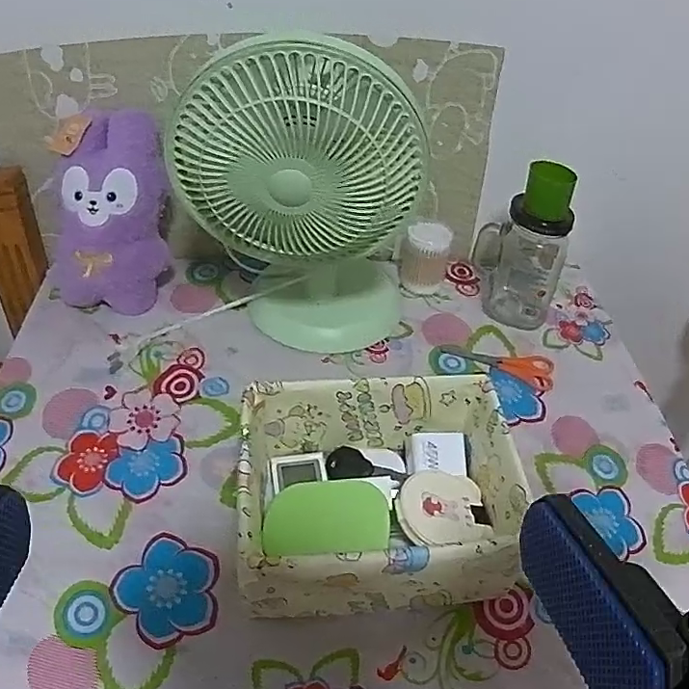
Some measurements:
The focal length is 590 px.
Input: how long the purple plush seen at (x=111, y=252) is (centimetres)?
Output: approximately 21.9 centimetres
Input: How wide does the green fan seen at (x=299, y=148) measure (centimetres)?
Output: approximately 20.9 centimetres
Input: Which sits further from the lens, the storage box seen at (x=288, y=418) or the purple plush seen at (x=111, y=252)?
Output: the purple plush
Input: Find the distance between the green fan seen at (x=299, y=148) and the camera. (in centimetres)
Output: approximately 42.8 centimetres
